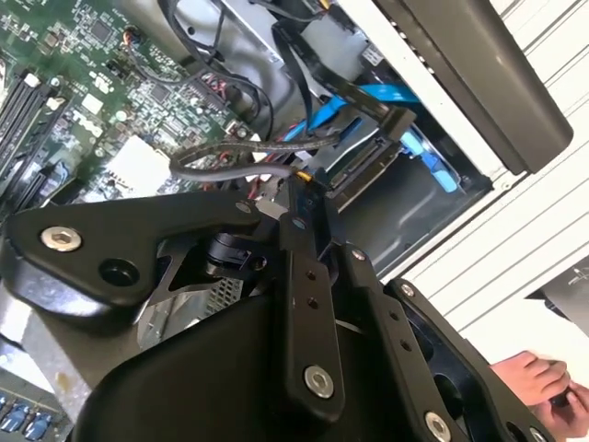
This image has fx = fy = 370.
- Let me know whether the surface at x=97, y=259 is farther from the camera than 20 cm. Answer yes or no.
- No
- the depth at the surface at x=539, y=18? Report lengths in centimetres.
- Approximately 30.5 cm
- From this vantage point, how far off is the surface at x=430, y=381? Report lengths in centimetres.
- Approximately 7.8 cm
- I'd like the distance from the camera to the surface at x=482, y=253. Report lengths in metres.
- Approximately 0.418 m
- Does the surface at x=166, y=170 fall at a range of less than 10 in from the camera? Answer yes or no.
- No
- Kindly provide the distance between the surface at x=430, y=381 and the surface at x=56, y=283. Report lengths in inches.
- Approximately 3.0 in
